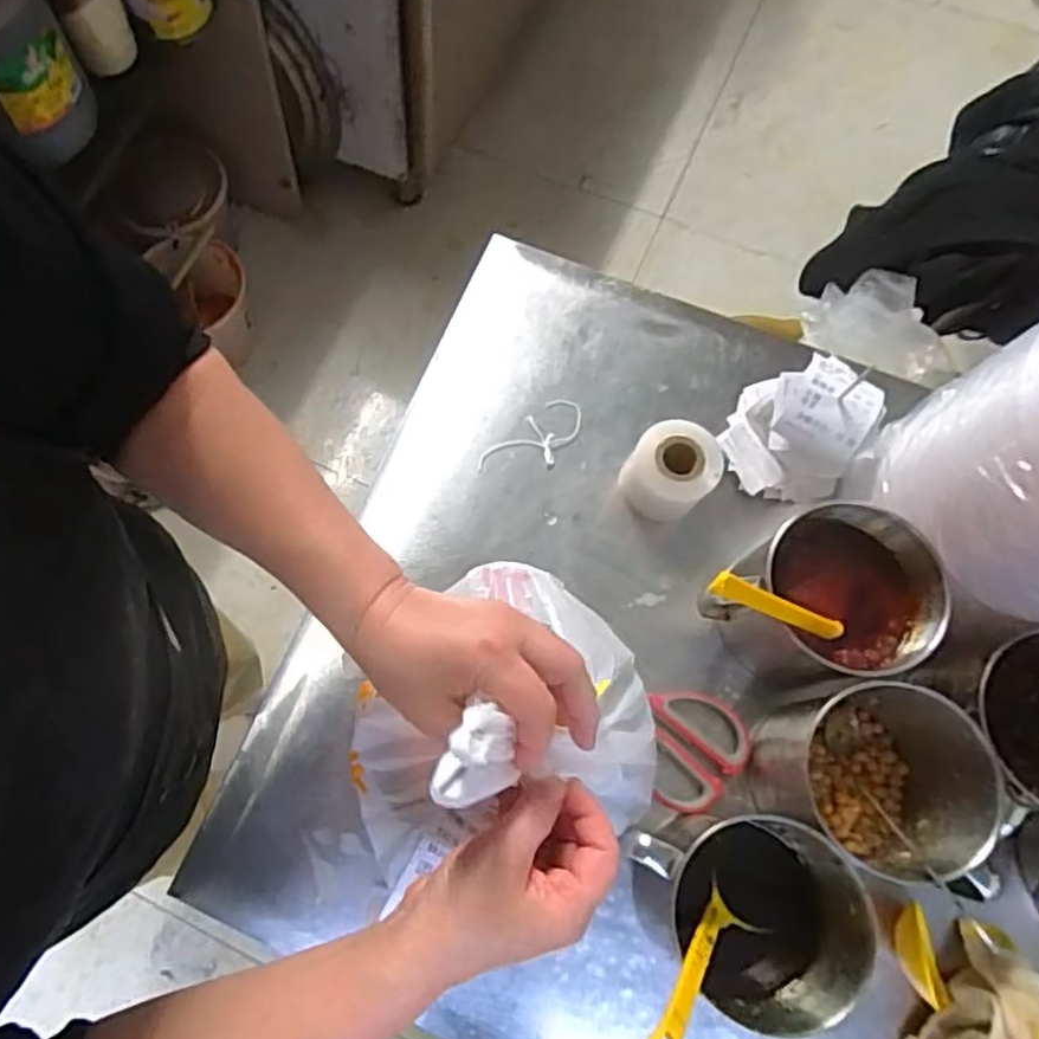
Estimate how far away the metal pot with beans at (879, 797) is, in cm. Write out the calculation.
Opposite edges: (746, 783), (1006, 783)
Real size: about 16.8 cm
Apparent size = 1006 - 746 = 260 px
Focal length: about 770 px
Distance = focal length * real size / apparent size = 770 * 16.8 / 260 = 49.8 cm
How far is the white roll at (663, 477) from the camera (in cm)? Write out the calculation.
Opposite edges: (708, 431), (630, 510)
Real size: about 8.5 cm
Apparent size = sqrt((708 - 630)^2 + (510 - 431)^2) = 111 px
Distance = focal length * real size / apparent size = 770 * 8.5 / 111 = 59.0 cm
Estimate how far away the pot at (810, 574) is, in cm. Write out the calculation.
Opposite edges: (700, 599), (950, 599)
Real size: about 17.0 cm
Apparent size = 950 - 700 = 250 px
Distance = focal length * real size / apparent size = 770 * 17.0 / 250 = 52.4 cm
